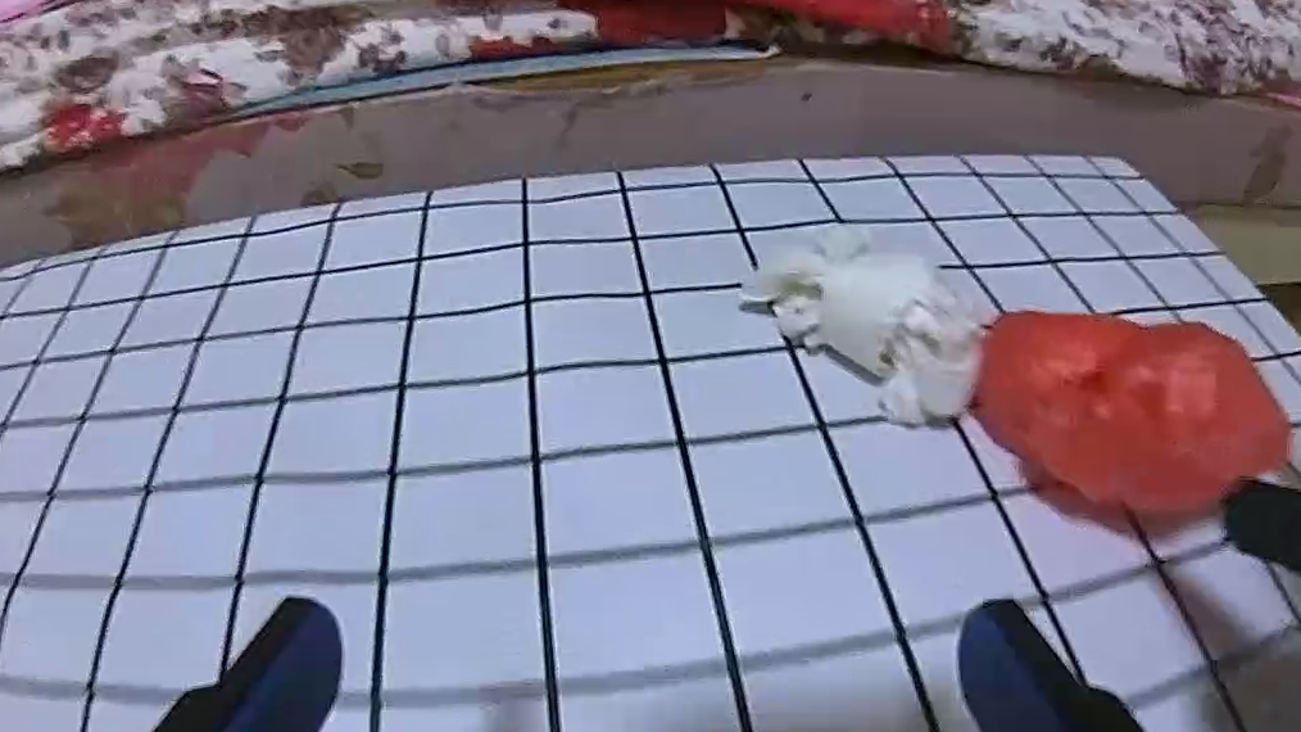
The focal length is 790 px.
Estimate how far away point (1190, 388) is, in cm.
18.1
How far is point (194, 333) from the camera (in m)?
0.287
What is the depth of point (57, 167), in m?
0.356
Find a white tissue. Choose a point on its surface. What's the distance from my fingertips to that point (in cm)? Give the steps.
Where the fingertips would meet: pixel (638, 590), depth ≈ 13.1 cm
White tissue: pixel (839, 294), depth ≈ 24.7 cm
Ahead = object depth - fingertip depth = 24.7 - 13.1 = 11.6 cm
Right of the fingertips ≈ 6.5 cm
Down from the fingertips ≈ -6.4 cm
Straight-line distance = √(ahead² + right² + down²) = √(11.6² + 6.5² + (-6.4)²) = 14.8 cm
